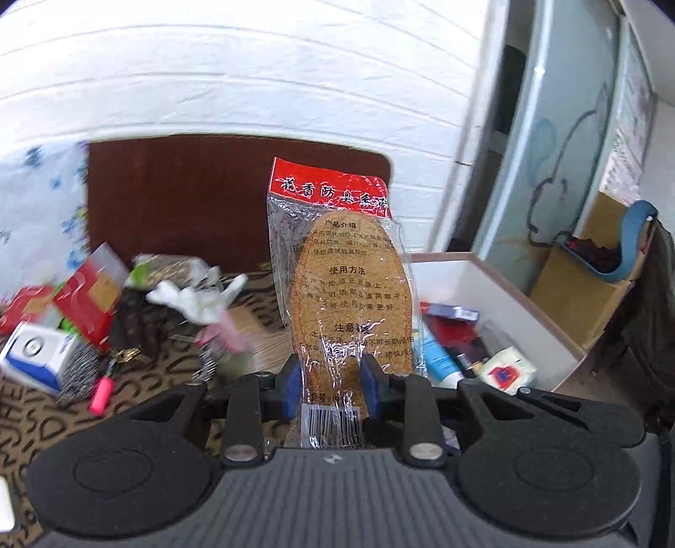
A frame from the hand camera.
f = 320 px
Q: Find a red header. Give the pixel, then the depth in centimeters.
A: (329, 188), 20.9 cm
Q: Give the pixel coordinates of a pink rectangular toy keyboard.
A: I can't answer that: there isn't a pink rectangular toy keyboard in the photo.
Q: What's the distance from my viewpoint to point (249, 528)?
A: About 3.9 cm
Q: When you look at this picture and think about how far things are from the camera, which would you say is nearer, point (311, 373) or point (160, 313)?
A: Point (311, 373)
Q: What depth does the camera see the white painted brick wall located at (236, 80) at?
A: About 37.0 cm
